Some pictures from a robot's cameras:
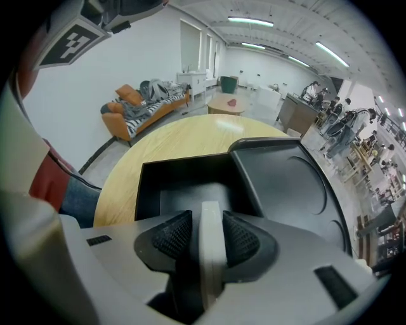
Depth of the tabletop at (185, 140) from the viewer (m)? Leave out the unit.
0.24
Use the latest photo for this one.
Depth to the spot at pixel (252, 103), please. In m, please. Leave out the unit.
3.00
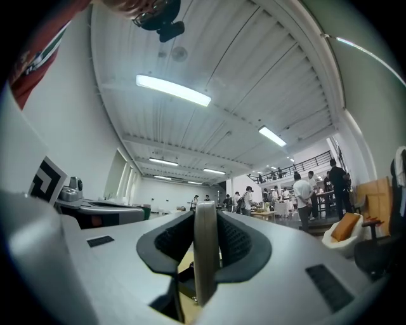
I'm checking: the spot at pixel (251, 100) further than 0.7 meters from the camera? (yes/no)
Yes
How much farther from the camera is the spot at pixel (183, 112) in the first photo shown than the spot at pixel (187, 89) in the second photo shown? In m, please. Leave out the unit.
0.80
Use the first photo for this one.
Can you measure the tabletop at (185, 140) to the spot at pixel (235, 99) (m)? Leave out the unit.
1.43
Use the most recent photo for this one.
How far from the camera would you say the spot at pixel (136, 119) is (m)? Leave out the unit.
2.31
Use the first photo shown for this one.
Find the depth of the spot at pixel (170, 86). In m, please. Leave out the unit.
1.74
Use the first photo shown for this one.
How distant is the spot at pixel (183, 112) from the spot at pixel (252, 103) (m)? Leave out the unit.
2.61
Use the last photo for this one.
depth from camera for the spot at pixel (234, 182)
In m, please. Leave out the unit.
4.98
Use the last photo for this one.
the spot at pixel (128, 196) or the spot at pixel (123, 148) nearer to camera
spot at pixel (123, 148)
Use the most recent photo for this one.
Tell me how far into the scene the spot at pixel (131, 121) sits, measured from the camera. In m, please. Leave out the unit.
2.37
